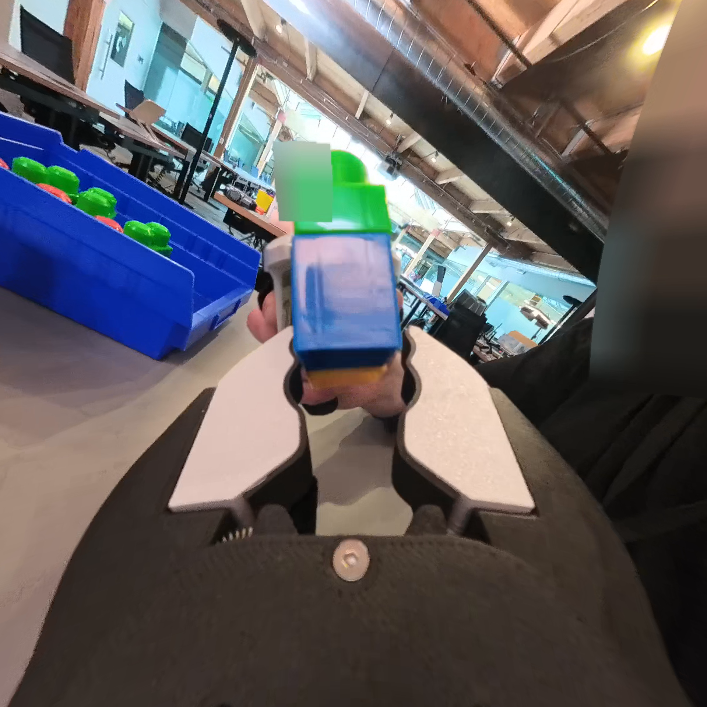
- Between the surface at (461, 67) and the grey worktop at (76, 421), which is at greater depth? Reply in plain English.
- From the camera's viewpoint, the farther of the surface at (461, 67) and the grey worktop at (76, 421) is the surface at (461, 67).
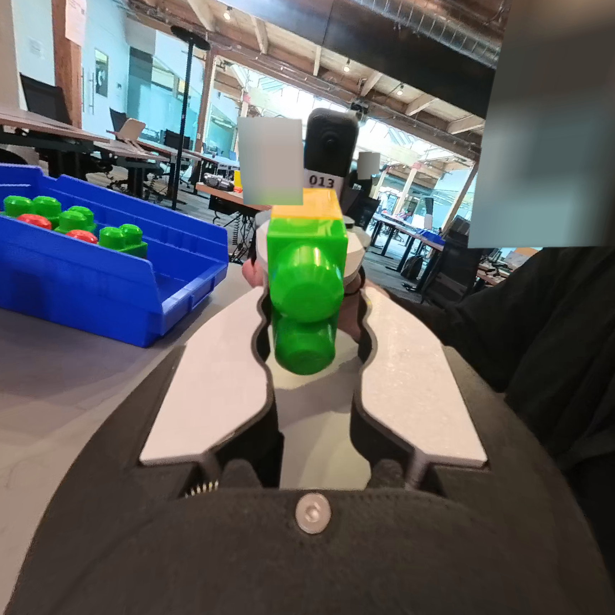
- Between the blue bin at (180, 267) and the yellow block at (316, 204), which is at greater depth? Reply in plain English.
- From the camera's viewpoint, the farther of the blue bin at (180, 267) and the yellow block at (316, 204) is the blue bin.
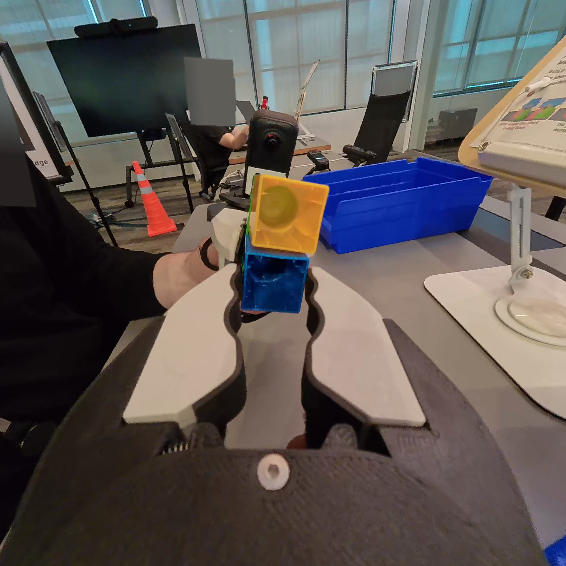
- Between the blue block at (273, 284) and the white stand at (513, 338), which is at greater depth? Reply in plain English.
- From the camera's viewpoint, the farther of the blue block at (273, 284) and the white stand at (513, 338) is the white stand.
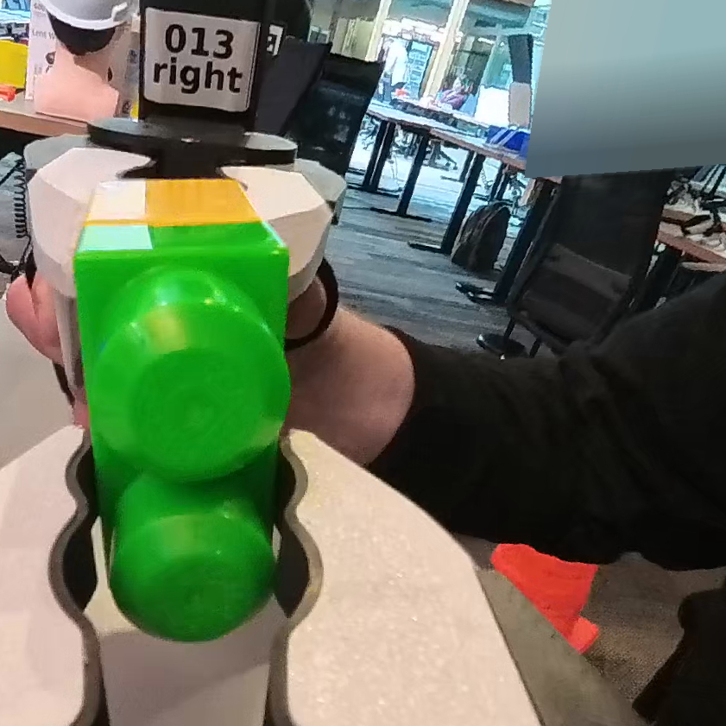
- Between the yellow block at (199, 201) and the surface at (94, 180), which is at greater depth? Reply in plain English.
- From the camera's viewpoint, the farther of the yellow block at (199, 201) and the surface at (94, 180) is the surface at (94, 180).
